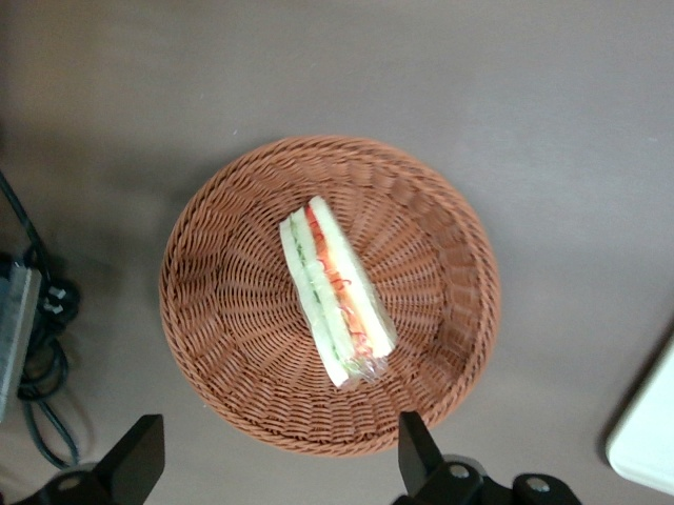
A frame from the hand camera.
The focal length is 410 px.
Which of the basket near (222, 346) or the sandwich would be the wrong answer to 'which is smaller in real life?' The basket
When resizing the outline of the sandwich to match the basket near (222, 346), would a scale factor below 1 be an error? Yes
